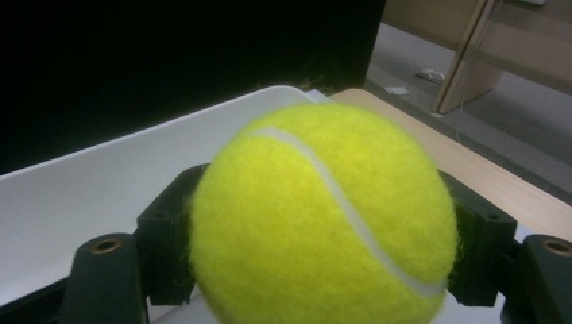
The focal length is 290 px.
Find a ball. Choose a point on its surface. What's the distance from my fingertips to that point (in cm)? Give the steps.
Where the fingertips would meet: pixel (308, 178), depth ≈ 11.2 cm
Ball: pixel (317, 216), depth ≈ 5.4 cm
Forward = object depth - fingertip depth = 5.4 - 11.2 = -5.8 cm
Right of the fingertips ≈ -0.3 cm
Down from the fingertips ≈ 0.4 cm
Total distance = sqrt(forward^2 + right^2 + down^2) = sqrt((-5.8)^2 + (-0.3)^2 + 0.4^2) = 5.8 cm
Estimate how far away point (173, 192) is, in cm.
7.8
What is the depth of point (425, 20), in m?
1.492
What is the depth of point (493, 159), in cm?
136.6
